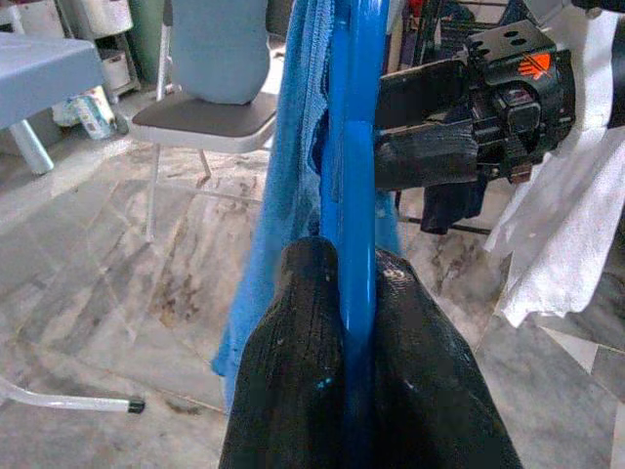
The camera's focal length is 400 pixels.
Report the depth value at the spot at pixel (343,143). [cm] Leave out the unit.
8.1

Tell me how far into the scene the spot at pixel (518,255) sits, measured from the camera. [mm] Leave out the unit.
873

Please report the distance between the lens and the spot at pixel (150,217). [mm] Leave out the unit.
1239

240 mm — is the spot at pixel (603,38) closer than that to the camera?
Yes

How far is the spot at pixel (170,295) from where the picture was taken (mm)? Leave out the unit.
1072

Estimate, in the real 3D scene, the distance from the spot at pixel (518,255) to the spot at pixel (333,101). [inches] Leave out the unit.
34.8

